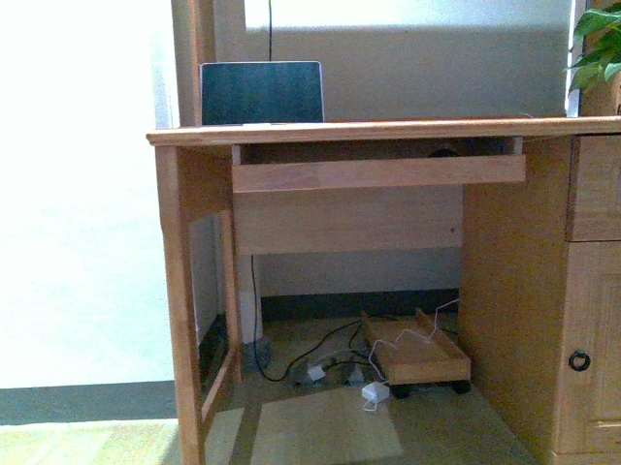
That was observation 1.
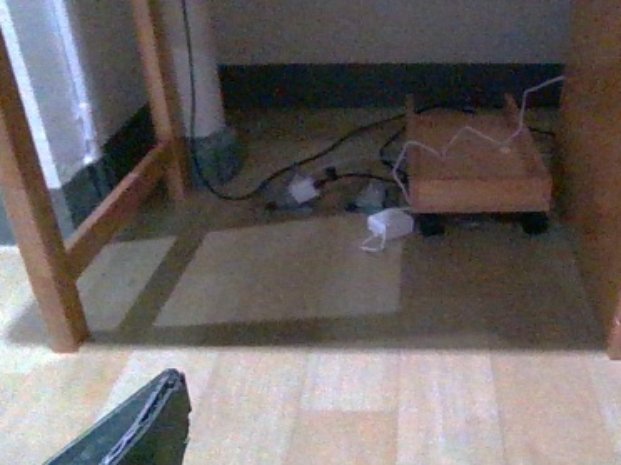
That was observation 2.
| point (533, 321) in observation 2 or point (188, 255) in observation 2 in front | point (533, 321) in observation 2 |
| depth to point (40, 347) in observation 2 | 101 centimeters |
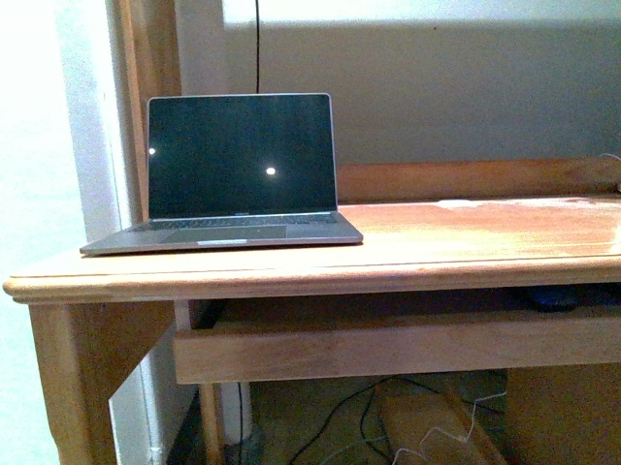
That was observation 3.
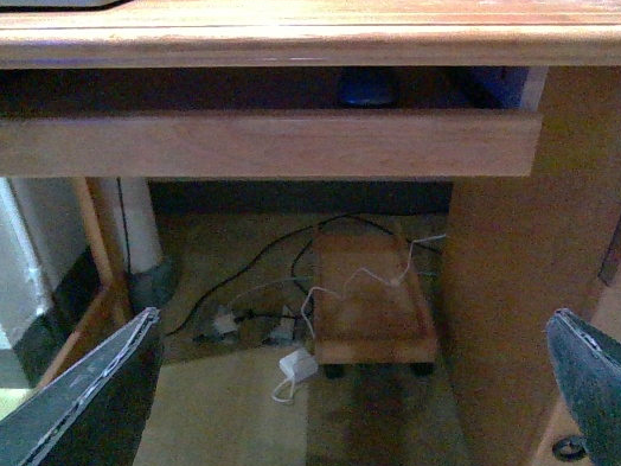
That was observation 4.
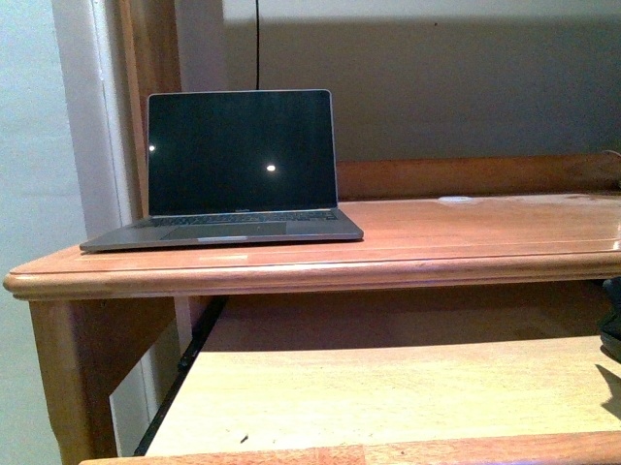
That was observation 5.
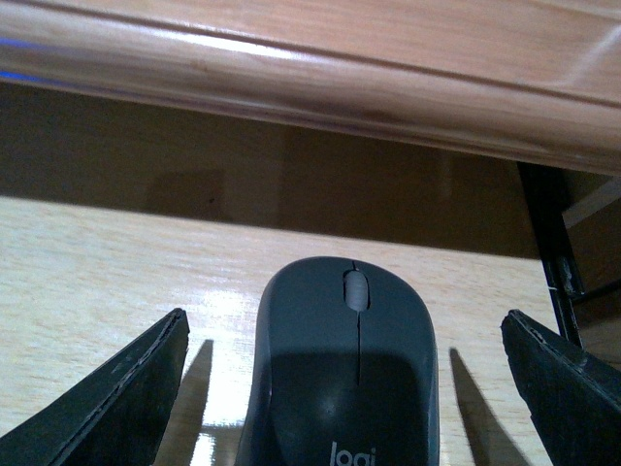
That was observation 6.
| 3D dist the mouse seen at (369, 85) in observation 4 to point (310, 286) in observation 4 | 88 centimeters |
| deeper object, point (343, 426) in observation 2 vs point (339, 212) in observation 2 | point (339, 212) in observation 2 |
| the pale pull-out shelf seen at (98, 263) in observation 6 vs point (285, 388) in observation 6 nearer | point (285, 388) in observation 6 |
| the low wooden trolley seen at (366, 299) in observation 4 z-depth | 105 centimeters |
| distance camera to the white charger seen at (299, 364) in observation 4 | 99 centimeters |
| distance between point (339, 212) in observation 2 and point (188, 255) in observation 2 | 31 centimeters |
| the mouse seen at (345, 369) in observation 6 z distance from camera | 10 centimeters |
